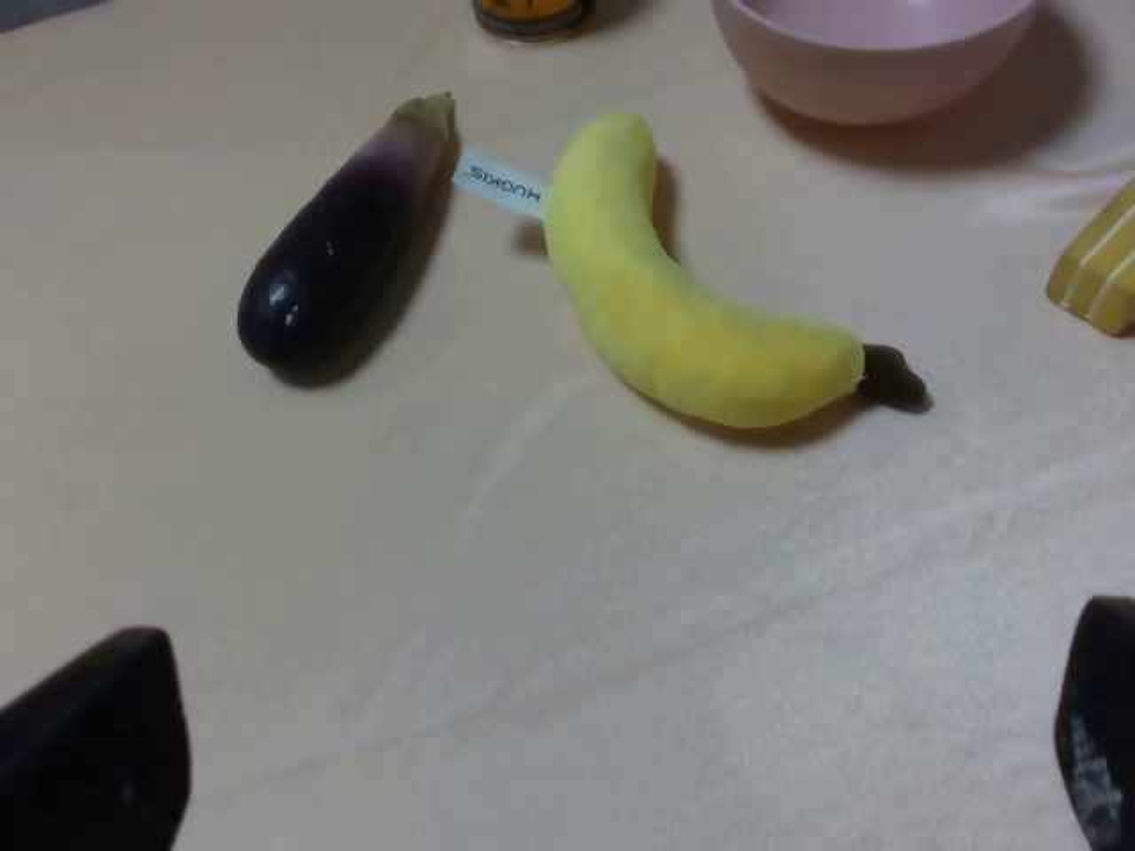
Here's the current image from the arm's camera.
Say the depth of the yellow block. Give it in centimeters. A rough figure will do. Format: JSON
Answer: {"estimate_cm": 41}
Looking at the eggplant, how wide is it in centimeters? A rough figure will do. Format: JSON
Answer: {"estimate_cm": 4}
So how far away from us is the pink bowl in this picture in centimeters? A rough figure will do. Format: JSON
Answer: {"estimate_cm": 43}
